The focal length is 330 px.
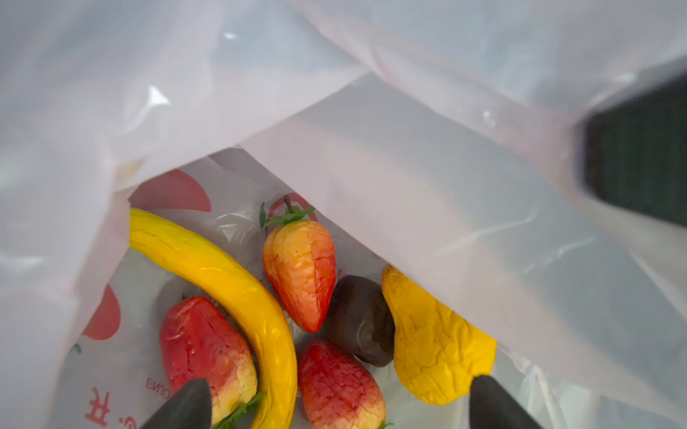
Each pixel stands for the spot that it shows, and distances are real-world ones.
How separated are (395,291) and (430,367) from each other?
4.4 cm

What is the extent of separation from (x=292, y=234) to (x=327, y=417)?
0.11 m

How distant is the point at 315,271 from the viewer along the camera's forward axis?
0.22 metres

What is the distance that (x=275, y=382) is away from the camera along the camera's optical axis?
0.709 feet

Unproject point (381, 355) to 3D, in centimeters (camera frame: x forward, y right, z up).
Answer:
(22.8, 2.5, -9.0)

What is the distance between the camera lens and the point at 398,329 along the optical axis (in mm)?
211

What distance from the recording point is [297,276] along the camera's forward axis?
0.707 ft

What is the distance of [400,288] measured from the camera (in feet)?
0.69

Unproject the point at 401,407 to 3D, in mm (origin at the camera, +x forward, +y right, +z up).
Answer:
(230, 39, -123)

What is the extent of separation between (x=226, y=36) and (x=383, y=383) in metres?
0.23

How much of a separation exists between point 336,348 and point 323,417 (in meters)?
0.04

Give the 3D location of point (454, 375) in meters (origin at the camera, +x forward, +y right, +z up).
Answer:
(0.189, 0.062, -0.084)

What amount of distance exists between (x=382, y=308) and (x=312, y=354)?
2.37 inches

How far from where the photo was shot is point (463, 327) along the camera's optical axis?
0.20 m

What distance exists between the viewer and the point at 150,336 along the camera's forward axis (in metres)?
0.22

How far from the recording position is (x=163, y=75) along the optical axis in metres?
0.06

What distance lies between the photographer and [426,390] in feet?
0.65
